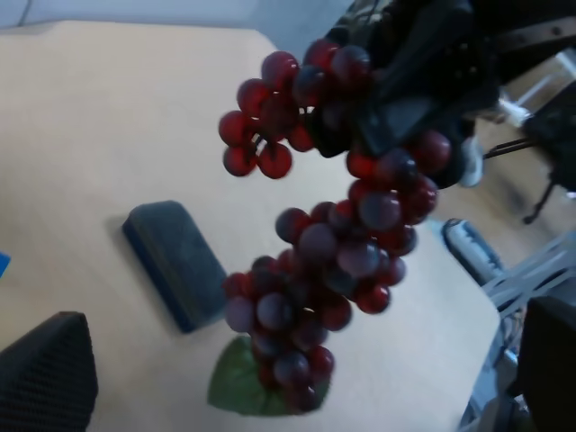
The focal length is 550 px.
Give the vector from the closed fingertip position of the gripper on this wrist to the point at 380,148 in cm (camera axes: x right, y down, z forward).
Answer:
(3.4, -5.7, 11.1)

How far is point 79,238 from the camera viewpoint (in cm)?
41.8

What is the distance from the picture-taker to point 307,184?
2.311 feet

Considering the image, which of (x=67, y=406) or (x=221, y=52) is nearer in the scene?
(x=67, y=406)

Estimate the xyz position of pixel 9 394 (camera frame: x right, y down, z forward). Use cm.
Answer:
(-4.5, 2.8, 8.8)

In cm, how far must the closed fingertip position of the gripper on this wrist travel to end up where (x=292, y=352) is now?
18.7

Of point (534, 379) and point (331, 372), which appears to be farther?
point (331, 372)

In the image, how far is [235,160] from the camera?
11.05 inches

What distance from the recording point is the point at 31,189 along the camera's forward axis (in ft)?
1.372

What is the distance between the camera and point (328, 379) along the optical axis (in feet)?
1.032

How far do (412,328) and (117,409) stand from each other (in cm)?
38.9

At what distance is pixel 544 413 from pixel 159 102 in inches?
21.75

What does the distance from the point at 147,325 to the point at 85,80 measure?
0.885 ft

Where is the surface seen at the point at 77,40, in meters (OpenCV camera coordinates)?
(-0.221, -0.185, 0.577)

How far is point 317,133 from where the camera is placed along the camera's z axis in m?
0.259

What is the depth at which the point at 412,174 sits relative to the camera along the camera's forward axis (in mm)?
236

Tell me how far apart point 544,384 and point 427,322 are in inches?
23.17

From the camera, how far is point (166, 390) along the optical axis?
1.271ft

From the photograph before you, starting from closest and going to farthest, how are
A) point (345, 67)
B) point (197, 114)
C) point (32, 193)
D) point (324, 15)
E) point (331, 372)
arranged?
1. point (345, 67)
2. point (331, 372)
3. point (32, 193)
4. point (197, 114)
5. point (324, 15)

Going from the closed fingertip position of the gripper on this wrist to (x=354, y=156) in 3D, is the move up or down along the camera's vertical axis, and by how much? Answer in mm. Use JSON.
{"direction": "up", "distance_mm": 55}

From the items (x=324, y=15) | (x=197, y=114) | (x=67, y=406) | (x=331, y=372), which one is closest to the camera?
(x=67, y=406)

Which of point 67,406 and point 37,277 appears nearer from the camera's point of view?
point 67,406

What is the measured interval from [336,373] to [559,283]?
81.2 centimetres

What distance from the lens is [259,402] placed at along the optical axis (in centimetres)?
32.6

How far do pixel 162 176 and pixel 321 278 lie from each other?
11.56 inches

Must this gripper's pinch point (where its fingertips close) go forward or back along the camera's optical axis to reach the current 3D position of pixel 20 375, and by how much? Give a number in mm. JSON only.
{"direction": "back", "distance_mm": 29}

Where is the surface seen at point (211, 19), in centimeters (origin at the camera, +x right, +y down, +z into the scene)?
(-11.3, -28.5, 79.5)
